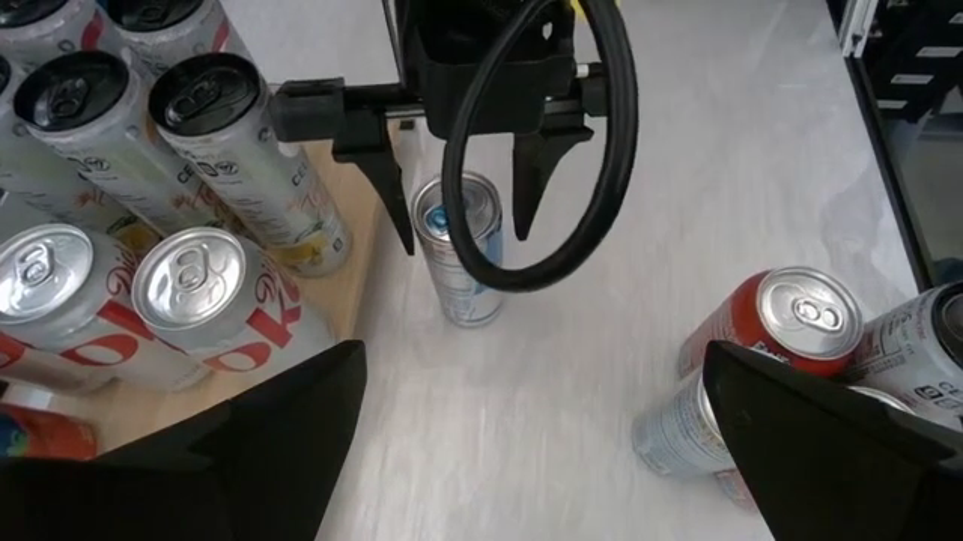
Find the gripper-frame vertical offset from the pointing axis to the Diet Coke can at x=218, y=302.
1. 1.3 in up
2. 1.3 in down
2.
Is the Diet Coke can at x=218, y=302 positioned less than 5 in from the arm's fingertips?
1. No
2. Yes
1.
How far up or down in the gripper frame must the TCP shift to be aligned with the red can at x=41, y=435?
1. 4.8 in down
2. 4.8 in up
1.
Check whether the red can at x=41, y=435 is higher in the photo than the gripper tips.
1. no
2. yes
1.
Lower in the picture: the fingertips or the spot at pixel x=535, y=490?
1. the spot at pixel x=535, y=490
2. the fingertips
1.
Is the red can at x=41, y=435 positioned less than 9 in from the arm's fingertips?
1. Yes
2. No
2.
